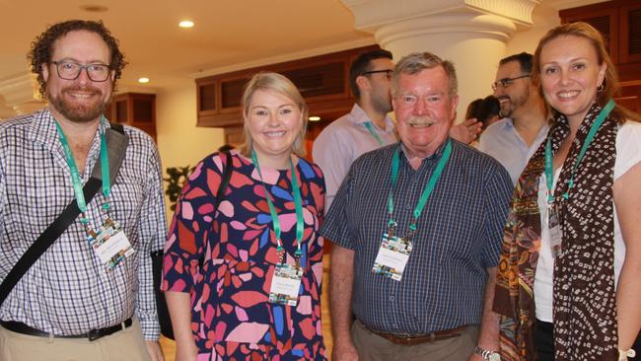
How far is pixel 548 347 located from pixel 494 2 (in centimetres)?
280

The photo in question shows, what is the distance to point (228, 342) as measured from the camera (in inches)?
82.3

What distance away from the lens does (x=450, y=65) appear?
2365 millimetres

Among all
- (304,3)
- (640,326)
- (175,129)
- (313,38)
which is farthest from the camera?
(175,129)

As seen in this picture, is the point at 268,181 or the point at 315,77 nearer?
the point at 268,181

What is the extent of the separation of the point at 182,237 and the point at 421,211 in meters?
0.78

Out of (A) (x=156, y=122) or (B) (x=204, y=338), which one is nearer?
(B) (x=204, y=338)

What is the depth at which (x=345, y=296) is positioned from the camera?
2396 mm

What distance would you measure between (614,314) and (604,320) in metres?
0.04

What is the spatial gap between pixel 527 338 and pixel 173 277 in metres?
1.13

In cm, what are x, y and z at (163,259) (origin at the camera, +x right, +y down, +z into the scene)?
(-54, 27, 229)

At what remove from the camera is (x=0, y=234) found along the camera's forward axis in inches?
80.9

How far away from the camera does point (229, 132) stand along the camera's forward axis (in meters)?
11.2

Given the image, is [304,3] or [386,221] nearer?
[386,221]

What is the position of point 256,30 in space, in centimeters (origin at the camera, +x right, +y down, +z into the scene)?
(-73, -172, 764)

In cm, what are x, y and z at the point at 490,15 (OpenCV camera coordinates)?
(109, -106, 428)

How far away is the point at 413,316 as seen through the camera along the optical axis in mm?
2178

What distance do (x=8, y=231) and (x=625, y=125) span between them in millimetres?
1873

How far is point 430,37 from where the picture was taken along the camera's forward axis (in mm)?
4320

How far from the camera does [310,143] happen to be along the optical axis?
10.5 meters

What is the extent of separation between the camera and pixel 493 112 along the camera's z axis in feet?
13.0

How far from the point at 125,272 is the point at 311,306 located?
0.61m

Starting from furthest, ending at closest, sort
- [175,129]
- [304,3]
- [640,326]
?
1. [175,129]
2. [304,3]
3. [640,326]
